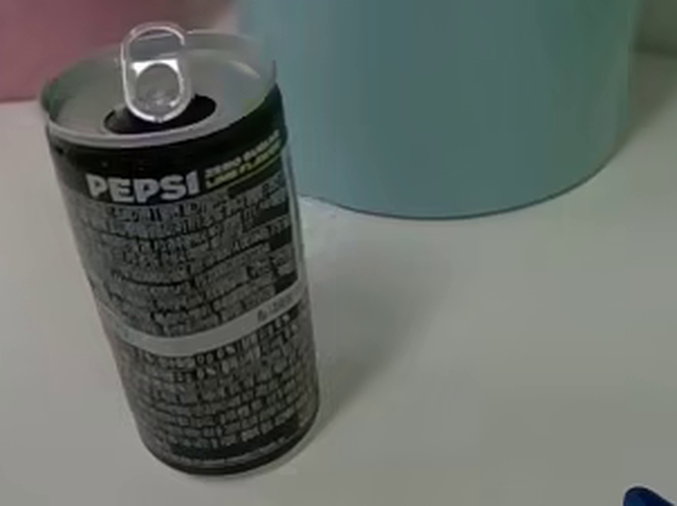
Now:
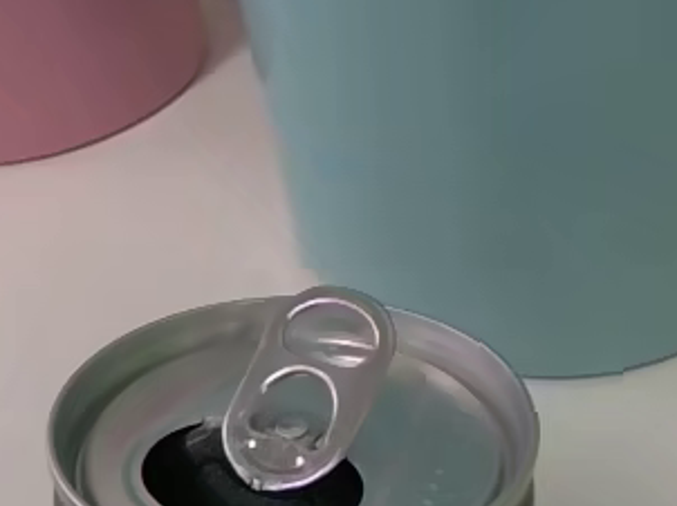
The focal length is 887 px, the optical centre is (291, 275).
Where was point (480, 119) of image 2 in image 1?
[389, 7]
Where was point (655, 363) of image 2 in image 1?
[517, 208]
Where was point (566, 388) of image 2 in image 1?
[453, 222]
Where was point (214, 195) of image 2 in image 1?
hidden
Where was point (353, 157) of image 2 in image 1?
[303, 46]
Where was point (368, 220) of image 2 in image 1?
[313, 96]
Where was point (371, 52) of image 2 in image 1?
out of view
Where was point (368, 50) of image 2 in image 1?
out of view
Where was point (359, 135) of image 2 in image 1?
[308, 27]
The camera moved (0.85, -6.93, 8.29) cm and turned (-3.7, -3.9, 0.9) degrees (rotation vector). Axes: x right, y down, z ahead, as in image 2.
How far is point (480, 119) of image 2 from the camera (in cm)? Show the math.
Match in image 1: (389, 7)
Lens distortion: small
With the camera's turn undone = (389, 7) rotated by (3.7, 3.9, -0.9) degrees = (449, -62)
Parallax in y = -62 − 119 = -181 px
Pixels from centre = -62 − 275 = -337 px
Depth = (focal length × move down − pixels from centre × move ahead) / parallax = (887 × (-6.93) − (-337) × 8.29) / (-181) = (-6146.91 − (-2793.73)) / (-181) = -3353.18 / (-181) = 18.5 cm
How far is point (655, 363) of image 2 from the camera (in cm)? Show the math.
Match in image 1: (517, 208)
Lens distortion: small
With the camera's turn undone = (517, 208) rotated by (3.7, 3.9, -0.9) degrees = (583, 144)
Parallax in y = 144 − 363 = -219 px
Pixels from centre = 144 − 275 = -131 px
Depth = (focal length × move down − pixels from centre × move ahead) / parallax = (887 × (-6.93) − (-131) × 8.29) / (-219) = (-6146.91 − (-1085.99)) / (-219) = -5060.92 / (-219) = 23.1 cm
